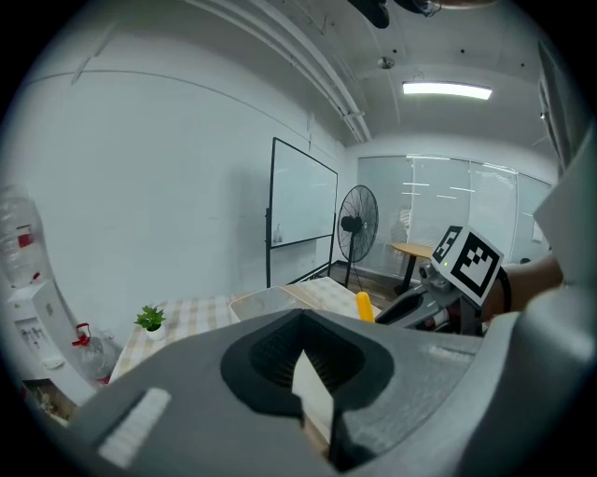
range to the surface at x=181, y=237:
816 mm
depth reading for the surface at x=384, y=319:
175 mm
the surface at x=331, y=363 depth from viewpoint:
72 mm
straight-line distance the surface at x=181, y=237 to the yellow handle at x=364, y=306:
1123 mm
spatial distance the surface at x=331, y=363 to the surface at x=202, y=269:
1194 mm
farther target (the yellow handle at x=364, y=306, the surface at x=202, y=269):
the surface at x=202, y=269
the surface at x=278, y=207 z-depth:
1102 mm
the surface at x=423, y=226 camera range:
1965 mm
